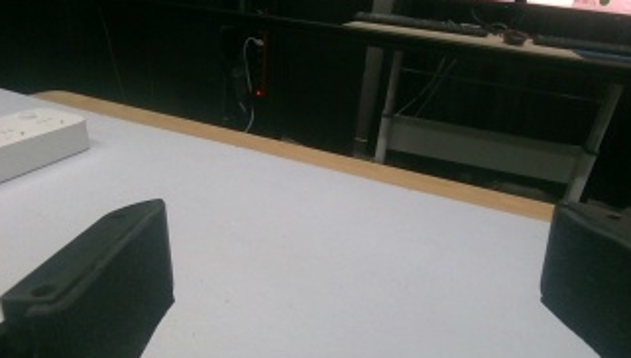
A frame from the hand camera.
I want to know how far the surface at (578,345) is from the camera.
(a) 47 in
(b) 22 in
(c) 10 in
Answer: (c) 10 in
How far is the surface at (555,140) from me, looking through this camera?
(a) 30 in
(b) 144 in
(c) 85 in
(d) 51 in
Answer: (c) 85 in
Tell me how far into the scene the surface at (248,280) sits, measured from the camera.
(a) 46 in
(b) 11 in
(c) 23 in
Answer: (b) 11 in
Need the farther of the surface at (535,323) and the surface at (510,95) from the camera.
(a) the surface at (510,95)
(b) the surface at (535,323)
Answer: (a) the surface at (510,95)
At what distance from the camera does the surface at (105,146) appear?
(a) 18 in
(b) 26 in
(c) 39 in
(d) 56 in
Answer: (a) 18 in
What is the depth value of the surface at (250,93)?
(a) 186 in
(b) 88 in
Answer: (b) 88 in
